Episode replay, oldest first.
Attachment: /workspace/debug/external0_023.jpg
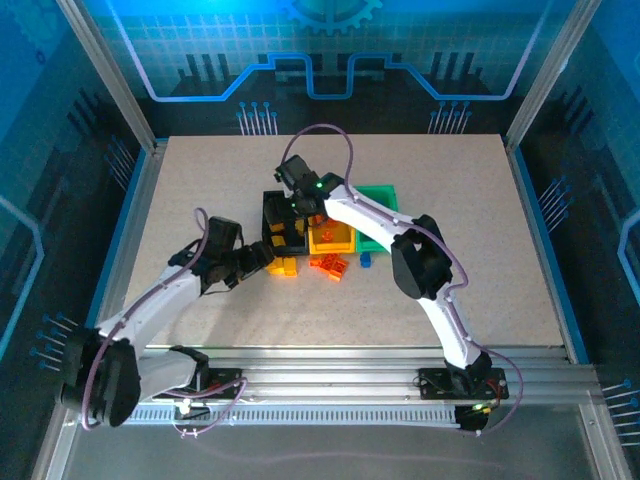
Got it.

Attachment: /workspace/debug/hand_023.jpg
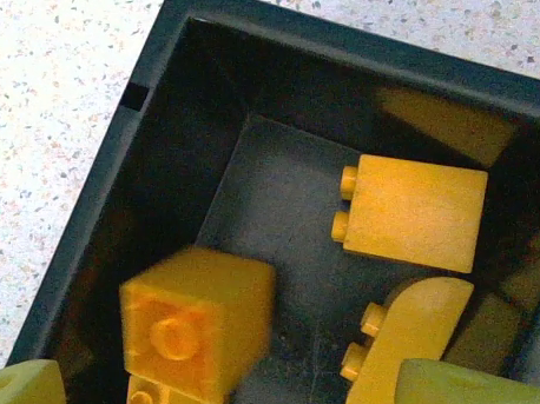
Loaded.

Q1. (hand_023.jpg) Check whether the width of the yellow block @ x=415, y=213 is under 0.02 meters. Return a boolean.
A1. False

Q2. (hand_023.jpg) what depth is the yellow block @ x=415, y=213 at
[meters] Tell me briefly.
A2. Approximately 0.141 meters.

